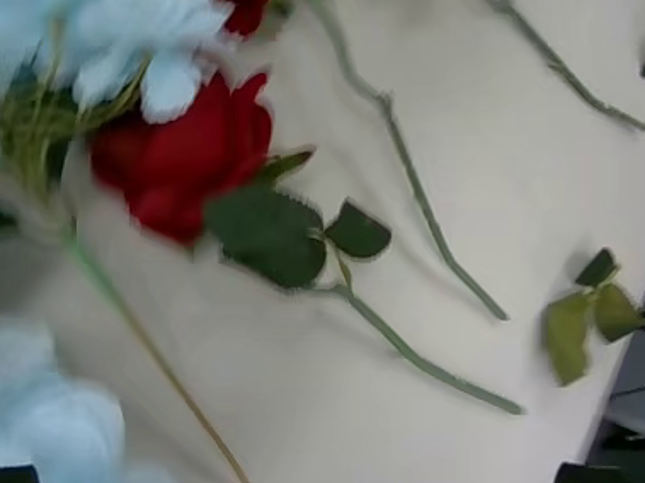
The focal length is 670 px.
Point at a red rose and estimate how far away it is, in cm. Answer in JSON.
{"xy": [167, 179], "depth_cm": 26.7}
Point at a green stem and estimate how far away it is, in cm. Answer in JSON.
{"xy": [383, 104], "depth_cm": 39.4}
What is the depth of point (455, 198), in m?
0.415
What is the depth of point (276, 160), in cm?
28.8
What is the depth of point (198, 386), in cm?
31.2
